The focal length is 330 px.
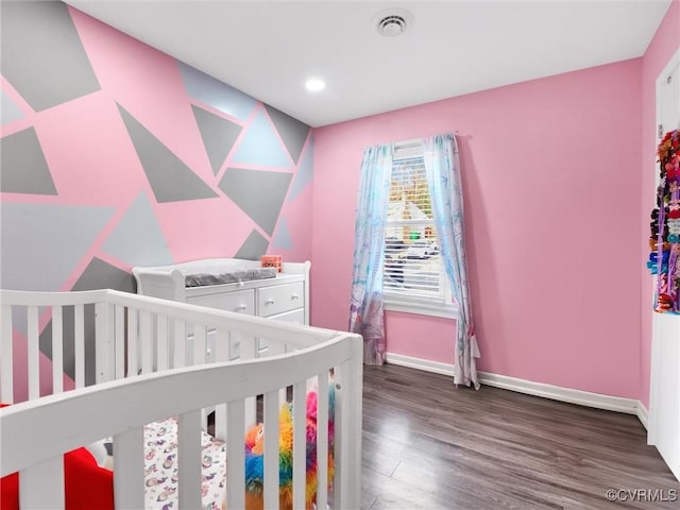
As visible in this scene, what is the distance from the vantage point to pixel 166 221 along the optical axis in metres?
2.11

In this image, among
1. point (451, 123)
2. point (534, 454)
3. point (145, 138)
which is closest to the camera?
point (534, 454)

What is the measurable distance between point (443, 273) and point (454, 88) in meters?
1.44

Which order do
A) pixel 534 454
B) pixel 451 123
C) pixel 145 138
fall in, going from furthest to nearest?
1. pixel 451 123
2. pixel 145 138
3. pixel 534 454

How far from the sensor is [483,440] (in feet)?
5.92

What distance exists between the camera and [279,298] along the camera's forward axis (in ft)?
7.93

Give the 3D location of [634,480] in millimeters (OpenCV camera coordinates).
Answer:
(1316, 1008, 1481)

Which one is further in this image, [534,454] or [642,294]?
[642,294]

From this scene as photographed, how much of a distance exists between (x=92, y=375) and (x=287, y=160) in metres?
2.15

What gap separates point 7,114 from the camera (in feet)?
4.87

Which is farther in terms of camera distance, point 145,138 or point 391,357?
point 391,357

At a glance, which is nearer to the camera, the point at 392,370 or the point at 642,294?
the point at 642,294

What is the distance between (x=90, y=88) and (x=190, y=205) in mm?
797

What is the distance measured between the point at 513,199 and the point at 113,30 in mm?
2753

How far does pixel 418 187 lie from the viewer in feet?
9.43

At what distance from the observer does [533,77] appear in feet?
7.69

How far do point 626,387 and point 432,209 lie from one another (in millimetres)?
1721

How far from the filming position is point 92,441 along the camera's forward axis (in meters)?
0.45

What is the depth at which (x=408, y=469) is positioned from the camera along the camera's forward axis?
1581mm

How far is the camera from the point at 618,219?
2.13 meters

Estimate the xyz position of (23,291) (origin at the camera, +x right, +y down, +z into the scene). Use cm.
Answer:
(-134, 16, 141)

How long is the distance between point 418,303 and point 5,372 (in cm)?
253

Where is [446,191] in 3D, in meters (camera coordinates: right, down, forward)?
(0.84, -0.50, 2.62)
